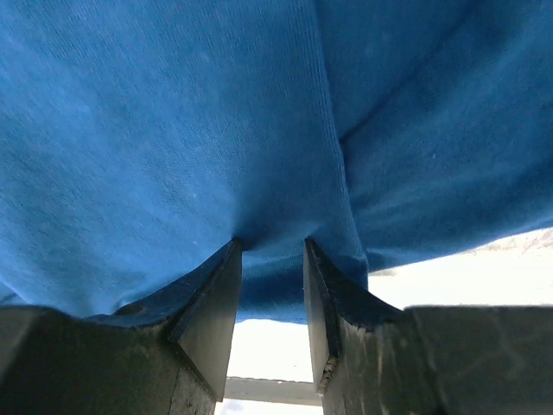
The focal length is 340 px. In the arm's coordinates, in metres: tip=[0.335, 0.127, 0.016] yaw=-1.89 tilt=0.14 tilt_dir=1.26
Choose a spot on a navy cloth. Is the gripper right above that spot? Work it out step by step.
Navy cloth: pixel (381, 130)
Going straight down, the gripper lands at: (271, 247)
Error right in the picture ~ 0.033 m
Error up in the picture ~ 0.066 m
Picture right, in the arm's axes = (cos(yaw), sin(yaw)) = (cos(-1.89), sin(-1.89)) = (-0.314, -0.949)
Picture up, in the arm's axes = (-sin(yaw), cos(yaw)) = (0.949, -0.314)
Move = error right * picture right + error up * picture up = 0.033 * (-0.314, -0.949) + 0.066 * (0.949, -0.314) = (0.052, -0.052) m
Goal = tip + move = (0.335, 0.127) + (0.052, -0.052) = (0.387, 0.075) m
Length of the move = sqrt(0.052**2 + (-0.052)**2) = 0.074 m
Lined up (within 0.02 m)? 0.074 >= 0.02, so no
